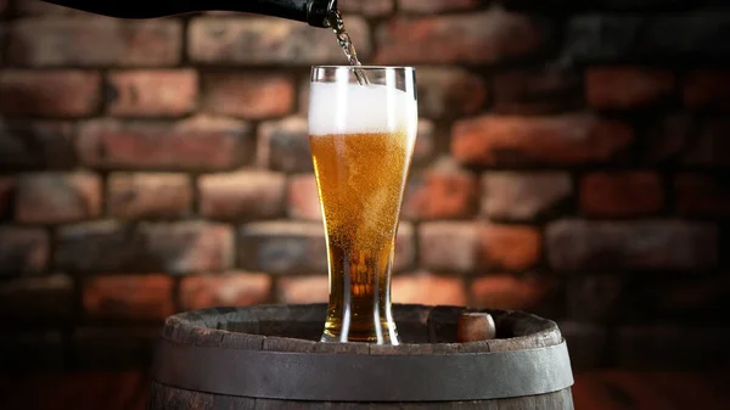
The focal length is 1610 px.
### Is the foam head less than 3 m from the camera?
Yes

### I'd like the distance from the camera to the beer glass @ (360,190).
1.29 m

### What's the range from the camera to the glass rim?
1.28 m

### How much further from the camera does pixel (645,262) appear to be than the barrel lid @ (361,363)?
0.83 m

